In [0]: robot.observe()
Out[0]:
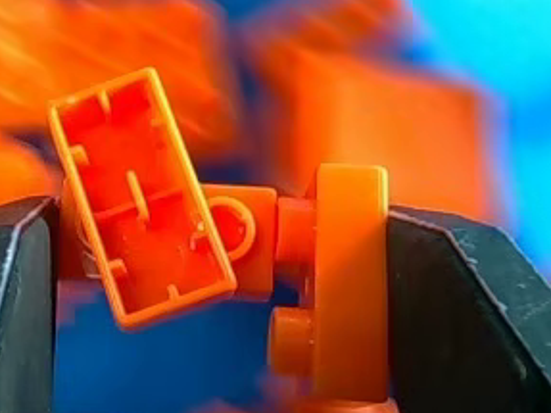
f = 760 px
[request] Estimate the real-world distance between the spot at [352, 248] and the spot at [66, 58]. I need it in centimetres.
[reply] 6.6 cm
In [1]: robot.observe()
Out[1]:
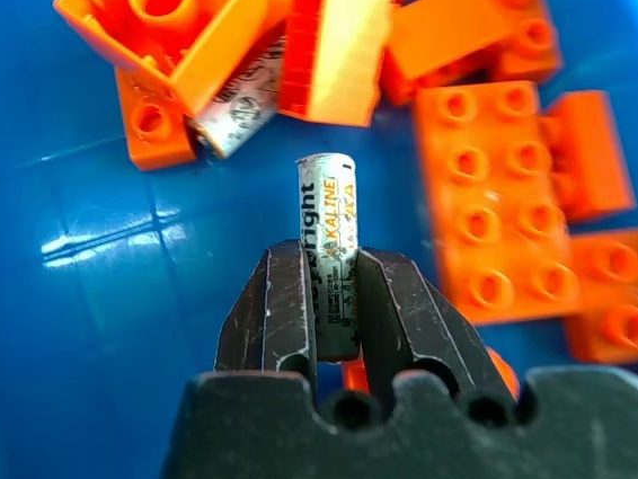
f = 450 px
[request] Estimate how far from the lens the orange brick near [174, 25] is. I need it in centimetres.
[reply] 8.9 cm
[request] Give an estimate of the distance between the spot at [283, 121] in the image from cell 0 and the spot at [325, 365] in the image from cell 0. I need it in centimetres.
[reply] 5.3 cm
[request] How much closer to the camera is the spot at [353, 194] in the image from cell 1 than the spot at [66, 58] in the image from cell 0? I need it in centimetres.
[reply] 2.1 cm
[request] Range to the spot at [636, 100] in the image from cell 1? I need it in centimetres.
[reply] 12.3 cm
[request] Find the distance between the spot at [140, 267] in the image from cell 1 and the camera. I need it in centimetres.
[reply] 11.3 cm
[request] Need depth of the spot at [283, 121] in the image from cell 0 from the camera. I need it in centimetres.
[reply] 13.7 cm
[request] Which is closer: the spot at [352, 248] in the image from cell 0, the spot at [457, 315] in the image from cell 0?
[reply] the spot at [457, 315] in the image from cell 0
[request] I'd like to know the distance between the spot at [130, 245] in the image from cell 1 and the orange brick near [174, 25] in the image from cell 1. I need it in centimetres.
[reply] 5.5 cm
